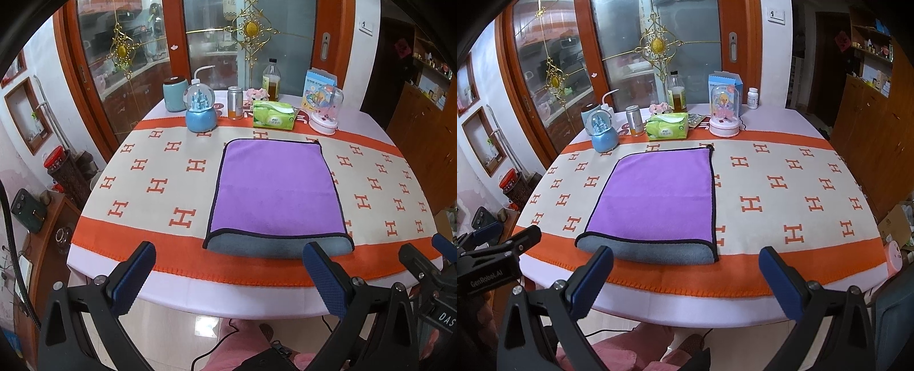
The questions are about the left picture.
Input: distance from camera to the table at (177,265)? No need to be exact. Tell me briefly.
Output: The table at (177,265) lies at roughly 11 inches from the camera.
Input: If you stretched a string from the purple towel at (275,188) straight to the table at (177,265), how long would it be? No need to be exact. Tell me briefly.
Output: The distance separating the purple towel at (275,188) and the table at (177,265) is roughly 10 inches.
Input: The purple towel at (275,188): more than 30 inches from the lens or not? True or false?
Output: False
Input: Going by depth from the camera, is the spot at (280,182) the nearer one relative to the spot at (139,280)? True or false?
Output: False
